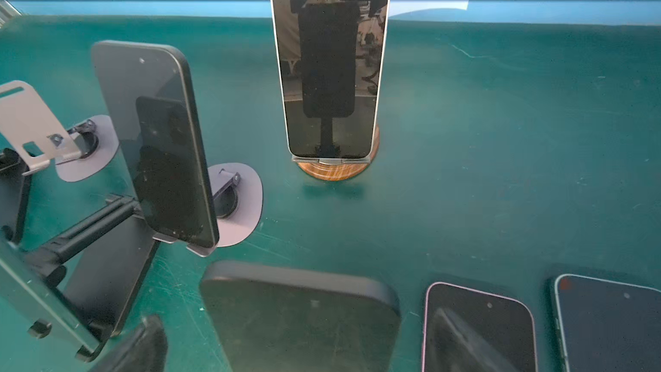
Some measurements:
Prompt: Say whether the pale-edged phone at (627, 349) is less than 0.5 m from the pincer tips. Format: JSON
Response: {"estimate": true}

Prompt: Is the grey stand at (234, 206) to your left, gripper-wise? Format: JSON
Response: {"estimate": true}

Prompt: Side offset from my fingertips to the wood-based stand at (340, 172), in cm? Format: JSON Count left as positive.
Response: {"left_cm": -5.0}

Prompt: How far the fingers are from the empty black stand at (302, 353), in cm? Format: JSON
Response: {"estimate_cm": 3.6}

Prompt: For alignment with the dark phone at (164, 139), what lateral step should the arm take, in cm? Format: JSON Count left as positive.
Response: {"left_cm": 8.3}

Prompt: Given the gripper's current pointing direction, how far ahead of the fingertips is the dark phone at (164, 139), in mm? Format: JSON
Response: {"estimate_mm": 117}

